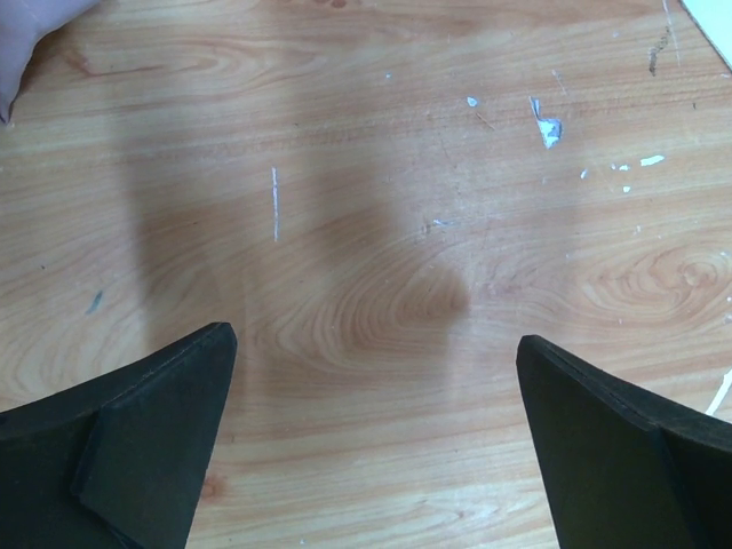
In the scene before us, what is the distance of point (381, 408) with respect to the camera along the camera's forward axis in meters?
0.181

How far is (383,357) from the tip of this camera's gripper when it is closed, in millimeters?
29

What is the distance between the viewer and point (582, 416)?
10.1 centimetres

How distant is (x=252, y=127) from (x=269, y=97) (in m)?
0.010

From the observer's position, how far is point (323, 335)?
171mm

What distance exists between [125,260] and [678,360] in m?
0.210

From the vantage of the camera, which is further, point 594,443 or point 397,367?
point 397,367

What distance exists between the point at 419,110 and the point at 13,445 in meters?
0.136

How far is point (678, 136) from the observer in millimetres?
173

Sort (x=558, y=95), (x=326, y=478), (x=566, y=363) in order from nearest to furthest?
(x=566, y=363), (x=558, y=95), (x=326, y=478)

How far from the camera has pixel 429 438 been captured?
0.186m

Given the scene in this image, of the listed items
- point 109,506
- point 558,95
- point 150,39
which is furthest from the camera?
point 558,95

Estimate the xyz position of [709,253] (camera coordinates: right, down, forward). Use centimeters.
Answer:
(13.3, -0.8, 18.6)

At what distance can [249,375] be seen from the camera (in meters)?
0.170

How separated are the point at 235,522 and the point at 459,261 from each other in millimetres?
127

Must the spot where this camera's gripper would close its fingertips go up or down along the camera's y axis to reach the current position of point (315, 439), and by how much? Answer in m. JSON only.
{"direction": "down", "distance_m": 0.040}

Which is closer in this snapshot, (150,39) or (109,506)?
(109,506)

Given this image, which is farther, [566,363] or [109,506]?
[566,363]

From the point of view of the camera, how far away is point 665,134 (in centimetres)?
17.2

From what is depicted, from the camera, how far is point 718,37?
0.166m

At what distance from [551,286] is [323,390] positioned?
0.091 metres

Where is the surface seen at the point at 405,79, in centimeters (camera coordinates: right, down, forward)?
(1.2, -6.1, 15.5)

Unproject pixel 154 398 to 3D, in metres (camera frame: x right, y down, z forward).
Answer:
(-0.042, 0.025, 0.099)

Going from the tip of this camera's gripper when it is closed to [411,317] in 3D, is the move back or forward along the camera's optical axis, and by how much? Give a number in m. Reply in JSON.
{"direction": "forward", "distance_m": 0.025}

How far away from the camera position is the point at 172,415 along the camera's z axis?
0.107 m

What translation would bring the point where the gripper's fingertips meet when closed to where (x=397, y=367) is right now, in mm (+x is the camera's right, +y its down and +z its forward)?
(9, 14, 29)

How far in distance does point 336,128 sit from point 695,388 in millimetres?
179
